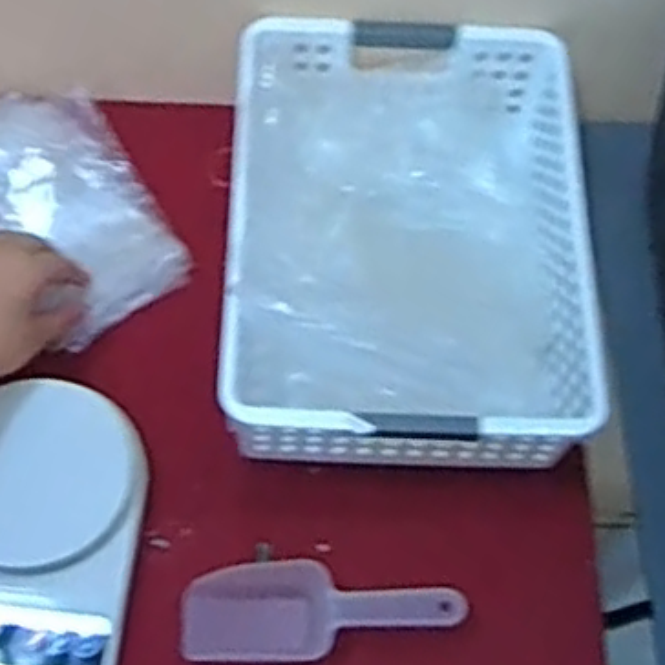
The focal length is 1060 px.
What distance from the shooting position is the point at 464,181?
698 mm

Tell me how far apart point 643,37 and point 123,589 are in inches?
19.89

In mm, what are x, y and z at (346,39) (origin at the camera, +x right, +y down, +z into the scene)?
(9, -192, 710)

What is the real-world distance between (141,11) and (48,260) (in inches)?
9.25

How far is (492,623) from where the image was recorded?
0.575m

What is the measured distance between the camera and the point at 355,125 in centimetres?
69.6

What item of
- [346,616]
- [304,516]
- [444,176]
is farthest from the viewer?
[444,176]

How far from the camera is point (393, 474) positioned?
2.083ft

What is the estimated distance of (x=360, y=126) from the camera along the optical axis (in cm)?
69.9

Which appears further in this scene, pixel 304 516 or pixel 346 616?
pixel 304 516

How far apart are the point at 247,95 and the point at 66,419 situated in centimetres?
22.7

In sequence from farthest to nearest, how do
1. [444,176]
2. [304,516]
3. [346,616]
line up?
[444,176], [304,516], [346,616]

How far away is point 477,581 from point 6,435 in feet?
0.915

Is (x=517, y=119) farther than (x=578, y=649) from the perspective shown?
Yes

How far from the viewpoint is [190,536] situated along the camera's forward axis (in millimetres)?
612

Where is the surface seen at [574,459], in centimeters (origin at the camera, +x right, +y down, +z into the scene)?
(14.8, 7.8, 64.3)

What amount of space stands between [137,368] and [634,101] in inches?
15.47

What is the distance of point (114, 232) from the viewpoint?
68.0cm

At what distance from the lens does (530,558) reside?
60.0 cm

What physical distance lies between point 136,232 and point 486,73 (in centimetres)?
26.3

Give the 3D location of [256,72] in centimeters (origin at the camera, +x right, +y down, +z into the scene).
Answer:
(-4.7, -16.1, 66.8)

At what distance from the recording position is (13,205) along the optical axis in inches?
27.14
